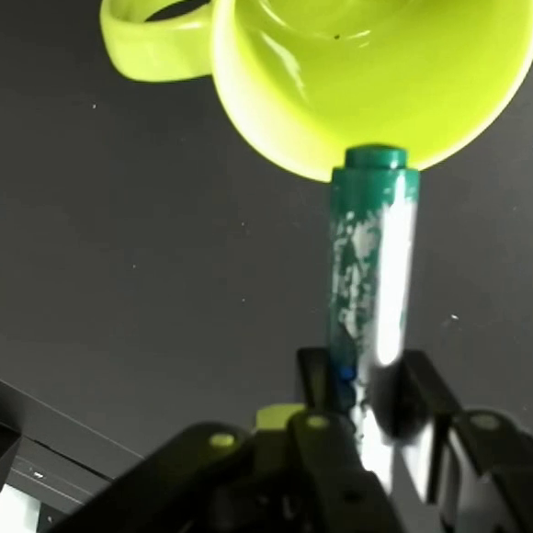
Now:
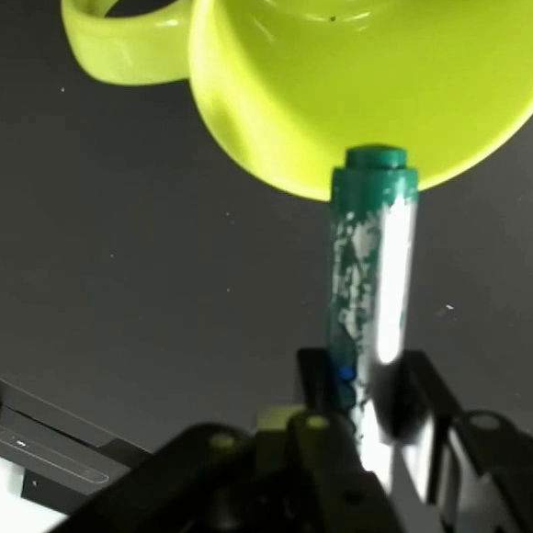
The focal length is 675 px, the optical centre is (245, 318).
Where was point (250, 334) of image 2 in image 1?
[263, 346]
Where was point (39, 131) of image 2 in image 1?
[70, 146]
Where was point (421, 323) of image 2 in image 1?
[423, 327]
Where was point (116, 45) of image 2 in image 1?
[146, 47]
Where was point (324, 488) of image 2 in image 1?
on the gripper
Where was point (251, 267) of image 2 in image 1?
[264, 277]
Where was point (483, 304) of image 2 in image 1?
[486, 314]
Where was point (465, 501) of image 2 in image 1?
on the gripper
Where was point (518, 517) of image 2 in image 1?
on the gripper
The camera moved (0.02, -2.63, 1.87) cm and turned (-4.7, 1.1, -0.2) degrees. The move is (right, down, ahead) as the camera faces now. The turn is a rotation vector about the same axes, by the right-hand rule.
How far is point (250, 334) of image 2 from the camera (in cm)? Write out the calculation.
Same point in image 1: (263, 346)
Lens distortion: small
Corrected for the turn = (263, 346) rotated by (4.7, -1.1, 0.2) degrees = (250, 291)
Shift in y = 291 - 334 = -43 px
Pixels from centre = 291 - 318 = -27 px
Depth = (focal length * move down - pixels from centre * move ahead) / shift = (675 * (-2.63) - (-27) * 1.87) / (-43) = (-1775.25 - (-50.49)) / (-43) = -1724.76 / (-43) = 40.1 cm
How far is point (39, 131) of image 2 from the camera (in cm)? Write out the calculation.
Same point in image 1: (70, 146)
Lens distortion: small
Corrected for the turn = (70, 146) rotated by (4.7, -1.1, 0.2) degrees = (52, 84)
Shift in y = 84 - 131 = -47 px
Pixels from centre = 84 - 318 = -234 px
Depth = (focal length * move down - pixels from centre * move ahead) / shift = (675 * (-2.63) - (-234) * 1.87) / (-47) = (-1775.25 - (-437.58)) / (-47) = -1337.67 / (-47) = 28.5 cm
